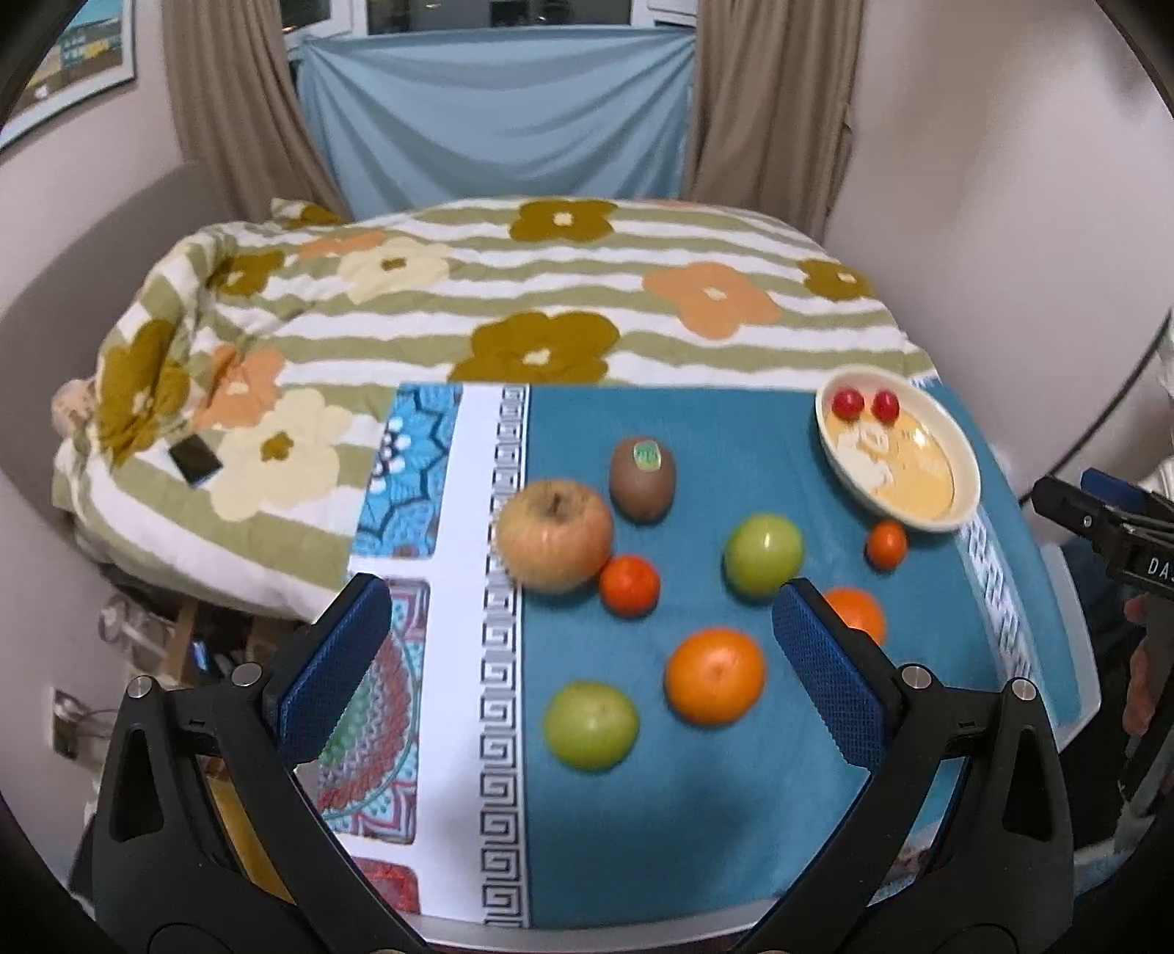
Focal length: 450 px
the apple seen at 552,534 measured width	0.070 metres
further back: the blue cloth seen at 413,120 or the green fruit seen at 588,723	The blue cloth
